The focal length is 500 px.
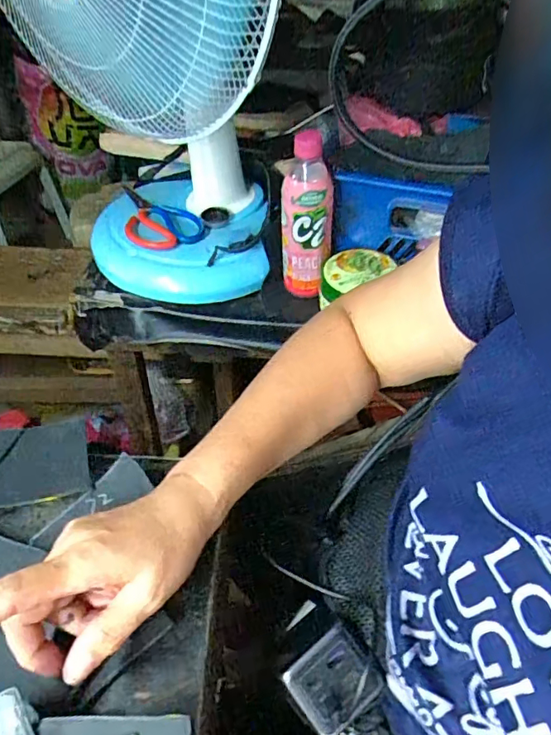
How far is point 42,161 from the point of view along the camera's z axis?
1.791 m

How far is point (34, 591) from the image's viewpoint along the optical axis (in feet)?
0.822

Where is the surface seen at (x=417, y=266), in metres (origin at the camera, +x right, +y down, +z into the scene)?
(0.104, -0.074, 0.371)

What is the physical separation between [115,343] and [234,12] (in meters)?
0.437

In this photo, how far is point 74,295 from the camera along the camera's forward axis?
26.70 inches

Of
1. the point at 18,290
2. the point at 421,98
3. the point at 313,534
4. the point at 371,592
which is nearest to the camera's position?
the point at 371,592

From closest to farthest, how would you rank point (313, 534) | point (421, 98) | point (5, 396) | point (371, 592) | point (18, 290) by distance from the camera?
point (371, 592)
point (313, 534)
point (421, 98)
point (18, 290)
point (5, 396)

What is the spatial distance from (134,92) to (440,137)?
1.249 feet

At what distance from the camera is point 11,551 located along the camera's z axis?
1.071 feet

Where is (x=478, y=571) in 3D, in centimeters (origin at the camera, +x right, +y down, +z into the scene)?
(10.6, 10.7, 26.4)

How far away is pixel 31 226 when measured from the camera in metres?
1.902

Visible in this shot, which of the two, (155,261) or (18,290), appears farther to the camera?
(18,290)

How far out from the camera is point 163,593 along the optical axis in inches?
11.16

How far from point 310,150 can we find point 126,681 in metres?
0.498

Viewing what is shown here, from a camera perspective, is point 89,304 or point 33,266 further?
point 33,266

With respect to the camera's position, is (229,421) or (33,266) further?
(33,266)

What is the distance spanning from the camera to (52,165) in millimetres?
1842

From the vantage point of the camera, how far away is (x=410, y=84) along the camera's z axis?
0.611m

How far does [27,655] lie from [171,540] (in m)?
0.095

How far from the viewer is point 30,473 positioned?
378 millimetres

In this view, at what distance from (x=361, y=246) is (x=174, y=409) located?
1.968 feet

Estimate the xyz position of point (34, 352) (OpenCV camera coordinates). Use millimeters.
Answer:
(-470, -30, 983)

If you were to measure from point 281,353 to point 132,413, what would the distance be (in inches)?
19.98
